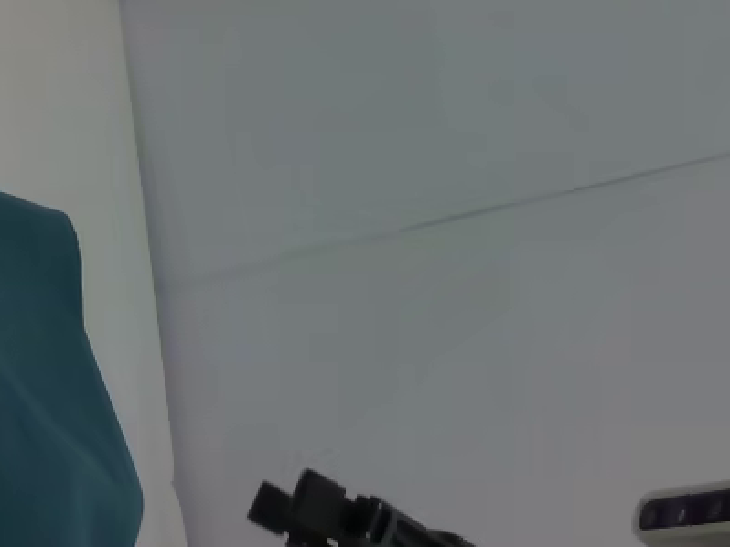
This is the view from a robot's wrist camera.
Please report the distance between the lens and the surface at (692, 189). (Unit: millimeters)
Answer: The range from the camera to the surface at (692, 189) is 1015mm.
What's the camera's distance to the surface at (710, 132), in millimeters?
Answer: The distance between the lens and the surface at (710, 132) is 1041mm.
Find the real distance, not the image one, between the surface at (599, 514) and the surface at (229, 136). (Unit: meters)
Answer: The estimated distance from the surface at (229, 136) to the surface at (599, 514) is 0.489m.
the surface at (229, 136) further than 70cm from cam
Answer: Yes.
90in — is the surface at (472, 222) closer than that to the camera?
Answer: Yes.
